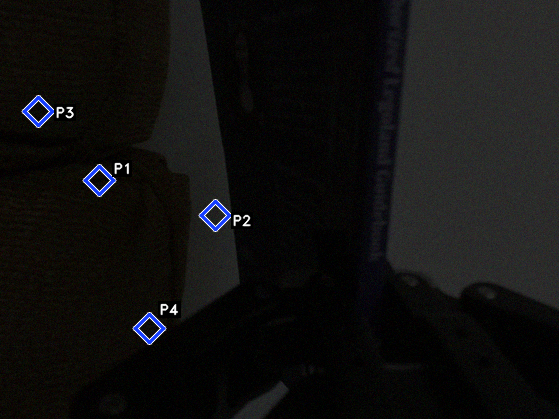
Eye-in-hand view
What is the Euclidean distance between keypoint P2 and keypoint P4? ~15.8 cm.
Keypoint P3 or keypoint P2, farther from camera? Keypoint P2.
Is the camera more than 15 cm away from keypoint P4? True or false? True.
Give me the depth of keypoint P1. ~23.6 cm.
